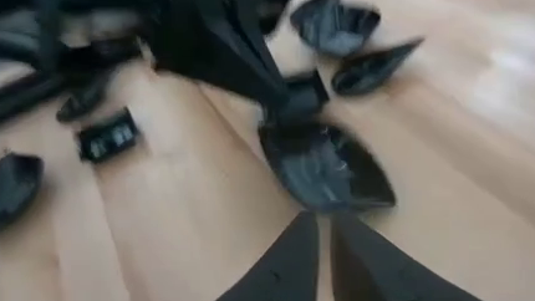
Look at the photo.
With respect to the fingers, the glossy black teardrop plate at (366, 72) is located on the right.
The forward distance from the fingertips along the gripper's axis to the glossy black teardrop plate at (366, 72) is 30.0 cm.
